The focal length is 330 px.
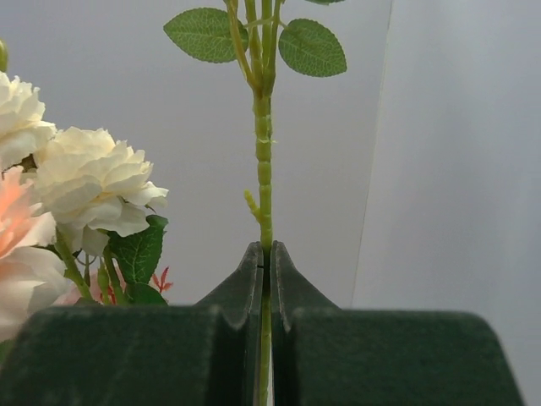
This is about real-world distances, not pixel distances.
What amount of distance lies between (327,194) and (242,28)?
438 millimetres

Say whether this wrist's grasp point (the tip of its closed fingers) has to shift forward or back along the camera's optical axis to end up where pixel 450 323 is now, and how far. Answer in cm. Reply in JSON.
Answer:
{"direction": "back", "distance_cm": 11.6}

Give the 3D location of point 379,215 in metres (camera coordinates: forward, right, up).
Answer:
(0.547, 0.179, -0.014)

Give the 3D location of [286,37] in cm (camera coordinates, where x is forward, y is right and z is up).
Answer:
(13.0, 0.6, 6.7)

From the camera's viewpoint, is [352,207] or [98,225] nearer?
[98,225]

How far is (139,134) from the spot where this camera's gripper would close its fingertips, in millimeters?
338

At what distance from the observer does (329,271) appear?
578mm

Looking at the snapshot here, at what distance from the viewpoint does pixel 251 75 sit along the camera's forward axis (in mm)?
126

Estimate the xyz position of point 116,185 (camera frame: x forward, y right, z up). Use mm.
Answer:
(157, -74, 10)

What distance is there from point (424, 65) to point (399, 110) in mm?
69

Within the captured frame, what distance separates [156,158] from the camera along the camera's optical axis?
0.435 m

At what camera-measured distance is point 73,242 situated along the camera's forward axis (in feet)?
0.527

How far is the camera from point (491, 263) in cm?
37.9

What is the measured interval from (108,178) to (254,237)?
1.197 feet

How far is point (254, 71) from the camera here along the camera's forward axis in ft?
0.410

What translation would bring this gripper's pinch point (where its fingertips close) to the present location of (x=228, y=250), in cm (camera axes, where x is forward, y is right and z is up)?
(34.8, -6.2, -4.7)

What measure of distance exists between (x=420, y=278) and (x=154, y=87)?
44.3cm

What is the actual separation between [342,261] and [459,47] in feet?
1.181

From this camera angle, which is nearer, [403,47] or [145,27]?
[145,27]

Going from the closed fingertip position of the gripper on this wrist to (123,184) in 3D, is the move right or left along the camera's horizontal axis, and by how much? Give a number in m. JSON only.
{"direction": "left", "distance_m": 0.070}

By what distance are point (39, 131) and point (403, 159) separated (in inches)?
18.28

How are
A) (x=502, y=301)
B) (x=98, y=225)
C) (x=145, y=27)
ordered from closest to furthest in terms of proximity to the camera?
(x=98, y=225), (x=502, y=301), (x=145, y=27)

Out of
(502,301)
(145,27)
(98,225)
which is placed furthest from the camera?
(145,27)

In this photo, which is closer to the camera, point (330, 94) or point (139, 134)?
point (139, 134)

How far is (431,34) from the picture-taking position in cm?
45.2

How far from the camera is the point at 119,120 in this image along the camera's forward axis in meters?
0.410

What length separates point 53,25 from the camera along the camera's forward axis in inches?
14.43
